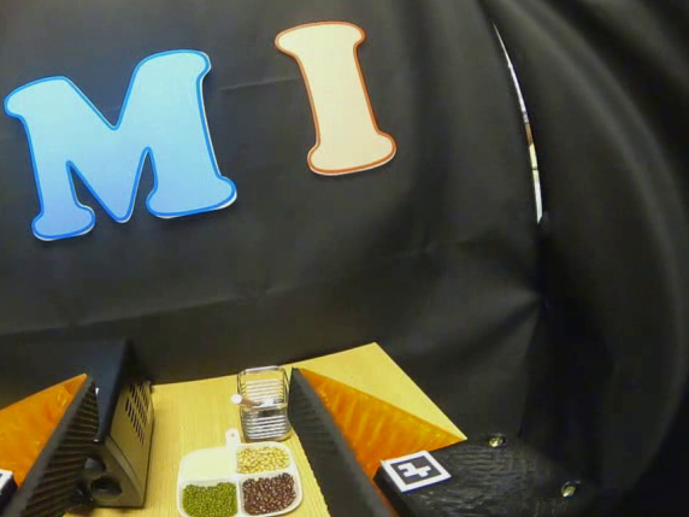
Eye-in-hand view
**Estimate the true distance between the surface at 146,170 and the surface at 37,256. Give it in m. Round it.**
0.24 m.

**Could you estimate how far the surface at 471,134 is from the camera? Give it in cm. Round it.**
69 cm.

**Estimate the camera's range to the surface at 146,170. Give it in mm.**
501 mm.

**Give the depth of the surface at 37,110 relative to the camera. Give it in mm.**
399 mm.

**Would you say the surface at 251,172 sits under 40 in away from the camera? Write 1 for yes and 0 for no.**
1

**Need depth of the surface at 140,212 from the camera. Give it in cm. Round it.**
52 cm.

